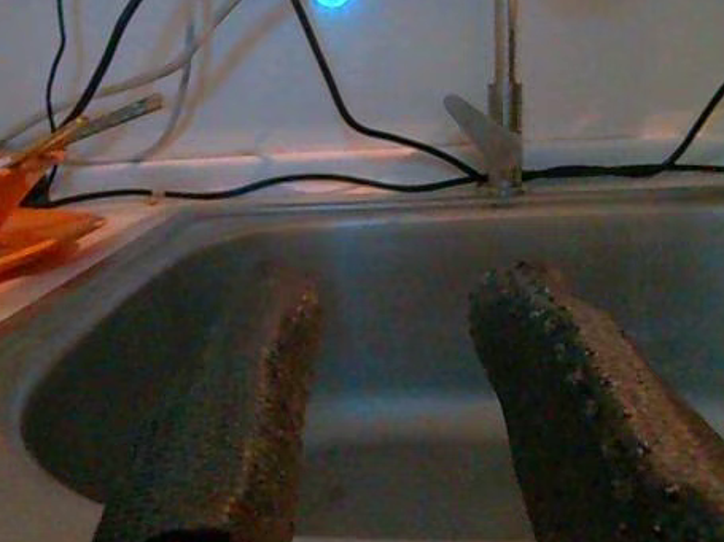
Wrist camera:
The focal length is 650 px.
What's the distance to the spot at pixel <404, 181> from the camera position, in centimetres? 53.5 cm
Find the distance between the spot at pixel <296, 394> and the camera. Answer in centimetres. 8.2 cm
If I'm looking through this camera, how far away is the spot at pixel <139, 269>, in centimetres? 36.6 cm
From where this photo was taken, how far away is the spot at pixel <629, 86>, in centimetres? 52.7 cm
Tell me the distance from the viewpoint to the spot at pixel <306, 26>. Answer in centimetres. 44.8 cm
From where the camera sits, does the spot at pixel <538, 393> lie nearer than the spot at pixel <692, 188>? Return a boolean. true
